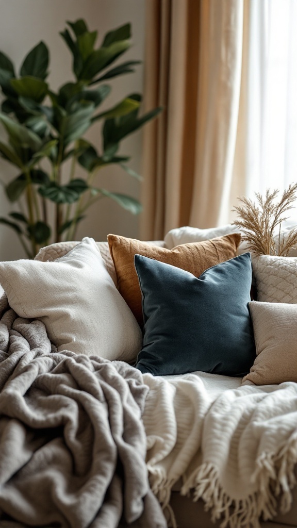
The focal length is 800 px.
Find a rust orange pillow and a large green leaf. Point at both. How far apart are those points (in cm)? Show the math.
Rust orange pillow: pixel (172, 257), depth ≈ 295.6 cm
Large green leaf: pixel (125, 126), depth ≈ 448.5 cm
Gap across the image ≈ 77.7 cm
Depth gap = 448.5 − 295.6 = 152.9 cm
Total distance = √(gap across the image² + depth gap²) = √(77.7² + 152.9²) = 171.5 cm
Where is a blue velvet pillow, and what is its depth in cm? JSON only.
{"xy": [196, 318], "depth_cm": 270.5}
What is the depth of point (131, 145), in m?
4.957
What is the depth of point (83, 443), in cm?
221.7
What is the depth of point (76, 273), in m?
2.809
